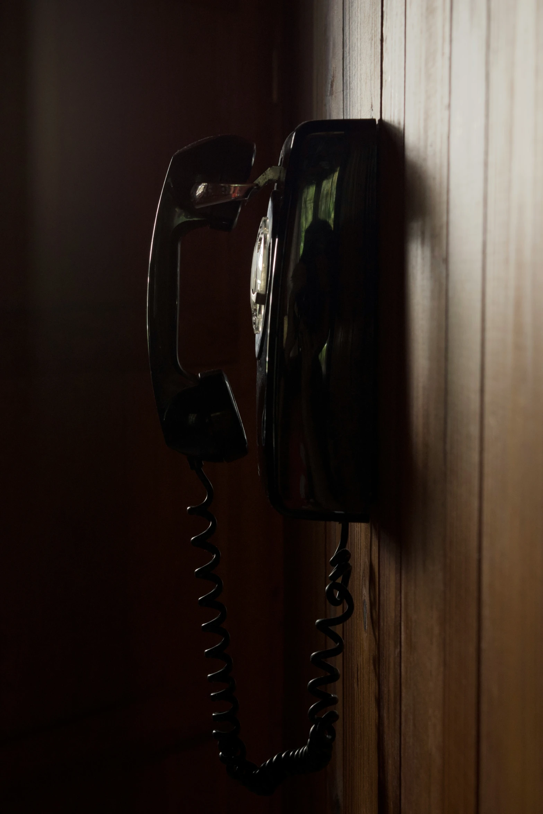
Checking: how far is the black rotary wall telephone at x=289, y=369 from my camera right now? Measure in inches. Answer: 19.9 in.
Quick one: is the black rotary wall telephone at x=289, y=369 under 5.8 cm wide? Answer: No.
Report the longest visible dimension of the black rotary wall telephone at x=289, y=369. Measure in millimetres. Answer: 355 mm.
